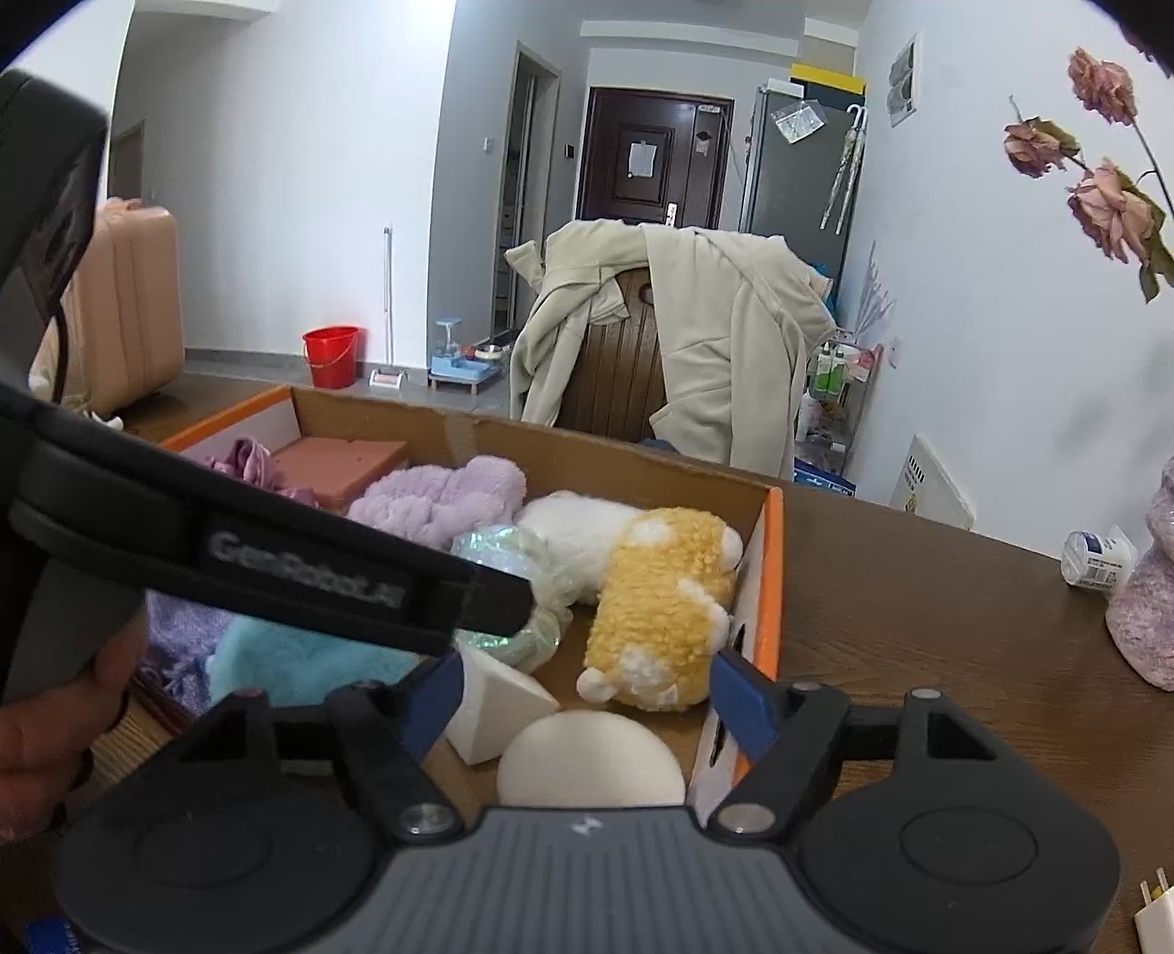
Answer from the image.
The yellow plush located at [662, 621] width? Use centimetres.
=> 5.5cm
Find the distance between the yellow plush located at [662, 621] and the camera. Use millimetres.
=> 202mm
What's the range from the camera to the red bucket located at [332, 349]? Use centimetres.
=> 250.6cm
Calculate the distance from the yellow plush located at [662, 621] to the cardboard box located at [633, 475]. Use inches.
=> 4.2in
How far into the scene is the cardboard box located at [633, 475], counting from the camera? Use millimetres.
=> 288mm
